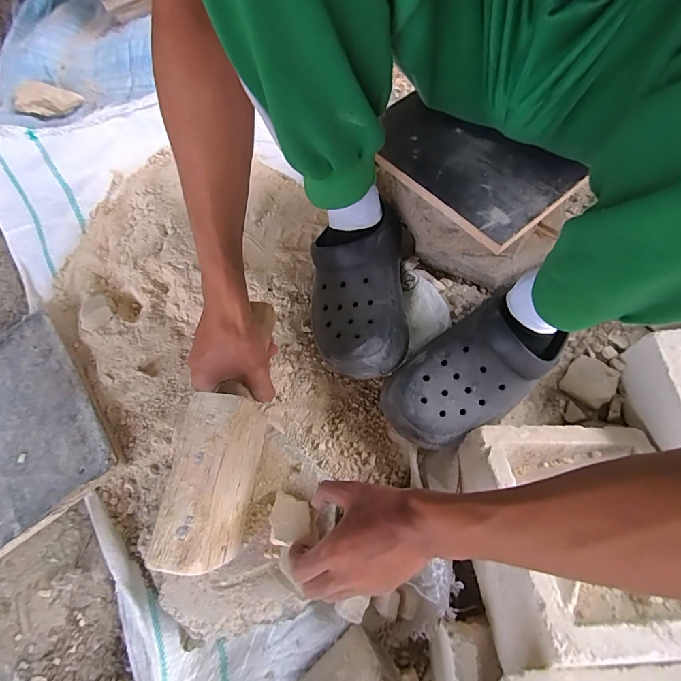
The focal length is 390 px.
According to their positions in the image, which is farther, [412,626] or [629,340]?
[629,340]

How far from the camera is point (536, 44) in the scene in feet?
0.979

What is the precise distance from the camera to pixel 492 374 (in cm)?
42.0

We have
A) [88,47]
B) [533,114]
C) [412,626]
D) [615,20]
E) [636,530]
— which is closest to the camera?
[636,530]

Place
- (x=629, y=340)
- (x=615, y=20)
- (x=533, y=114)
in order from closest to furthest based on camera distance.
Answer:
(x=615, y=20) → (x=533, y=114) → (x=629, y=340)

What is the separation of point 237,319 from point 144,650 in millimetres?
339

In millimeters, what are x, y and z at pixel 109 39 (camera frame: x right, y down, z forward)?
(-422, -552, 711)

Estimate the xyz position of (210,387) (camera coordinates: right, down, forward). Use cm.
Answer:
(-12.9, 4.6, 38.4)

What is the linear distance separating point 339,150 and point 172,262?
0.283 m

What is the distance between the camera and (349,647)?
0.376 m

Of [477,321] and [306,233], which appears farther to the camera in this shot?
[306,233]

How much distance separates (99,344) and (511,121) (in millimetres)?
531

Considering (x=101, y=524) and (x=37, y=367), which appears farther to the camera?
(x=37, y=367)

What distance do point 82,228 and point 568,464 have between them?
729 millimetres

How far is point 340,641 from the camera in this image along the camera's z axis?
390mm

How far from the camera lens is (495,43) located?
0.311 m

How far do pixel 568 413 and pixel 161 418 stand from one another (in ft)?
1.610

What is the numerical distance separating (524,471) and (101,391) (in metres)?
0.504

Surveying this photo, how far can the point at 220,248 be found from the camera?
342 millimetres

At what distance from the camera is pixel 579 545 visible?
20.6 cm

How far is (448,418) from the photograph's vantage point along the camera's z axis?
0.417m

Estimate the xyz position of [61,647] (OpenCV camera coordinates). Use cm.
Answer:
(-29.3, 32.3, 40.8)

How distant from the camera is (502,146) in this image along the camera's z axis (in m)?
0.469
